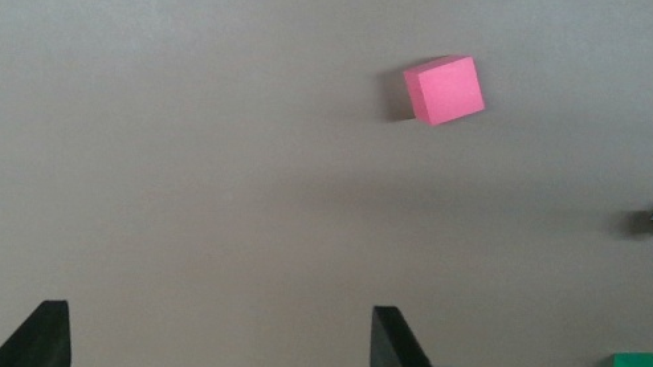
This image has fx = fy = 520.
Q1. Would the red foam cube make it through a 2 inches-wide passage?
A1. No

